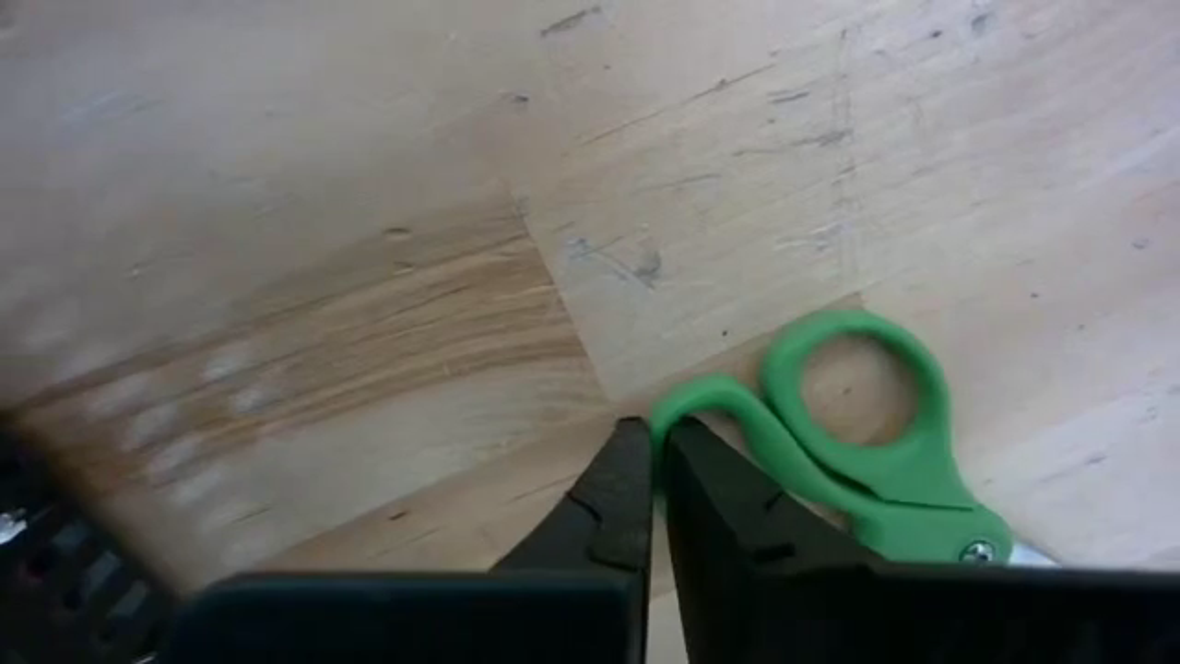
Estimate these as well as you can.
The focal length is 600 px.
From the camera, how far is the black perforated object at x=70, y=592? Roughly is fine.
9 centimetres
